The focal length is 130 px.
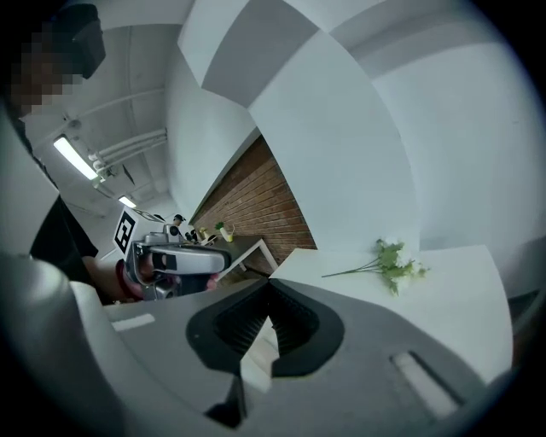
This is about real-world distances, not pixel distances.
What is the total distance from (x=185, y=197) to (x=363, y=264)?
2.789 meters

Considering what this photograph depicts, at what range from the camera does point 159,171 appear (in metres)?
2.663

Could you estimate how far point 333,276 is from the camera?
391mm

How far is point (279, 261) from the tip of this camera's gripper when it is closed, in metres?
1.270

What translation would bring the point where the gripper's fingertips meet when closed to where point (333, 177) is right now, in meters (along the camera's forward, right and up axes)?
(0.261, 0.197, 0.176)

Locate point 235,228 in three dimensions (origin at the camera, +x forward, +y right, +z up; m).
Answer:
(1.630, -0.489, -0.151)

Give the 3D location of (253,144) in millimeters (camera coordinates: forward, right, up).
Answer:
(737, -118, 450)

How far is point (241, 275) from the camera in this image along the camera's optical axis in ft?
7.217

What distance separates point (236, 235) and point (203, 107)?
145.8 centimetres

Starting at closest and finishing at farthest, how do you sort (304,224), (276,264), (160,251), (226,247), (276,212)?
1. (160,251)
2. (304,224)
3. (276,212)
4. (276,264)
5. (226,247)

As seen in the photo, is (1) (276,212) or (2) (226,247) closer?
(1) (276,212)

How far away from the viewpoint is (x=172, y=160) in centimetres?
175.7

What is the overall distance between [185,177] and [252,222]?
129.1cm

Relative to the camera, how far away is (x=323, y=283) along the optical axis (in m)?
0.388

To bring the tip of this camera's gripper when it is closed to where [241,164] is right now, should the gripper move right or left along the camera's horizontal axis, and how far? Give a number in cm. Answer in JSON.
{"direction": "left", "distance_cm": 22.3}

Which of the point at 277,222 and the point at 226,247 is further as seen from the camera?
the point at 226,247

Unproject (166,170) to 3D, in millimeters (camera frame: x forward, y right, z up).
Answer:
(2640, -2711, 1190)

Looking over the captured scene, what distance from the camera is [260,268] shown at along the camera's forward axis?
178.5 cm

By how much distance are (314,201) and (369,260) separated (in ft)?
0.935

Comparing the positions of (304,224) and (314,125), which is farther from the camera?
(304,224)

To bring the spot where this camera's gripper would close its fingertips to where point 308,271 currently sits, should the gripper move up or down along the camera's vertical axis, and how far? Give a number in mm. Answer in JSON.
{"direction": "down", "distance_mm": 168}

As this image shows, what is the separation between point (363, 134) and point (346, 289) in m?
0.429

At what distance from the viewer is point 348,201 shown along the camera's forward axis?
1.228 feet

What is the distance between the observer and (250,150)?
780 mm

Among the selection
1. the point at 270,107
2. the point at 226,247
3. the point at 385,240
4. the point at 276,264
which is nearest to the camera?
the point at 385,240

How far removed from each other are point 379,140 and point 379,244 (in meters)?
0.312

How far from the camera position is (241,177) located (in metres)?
0.993
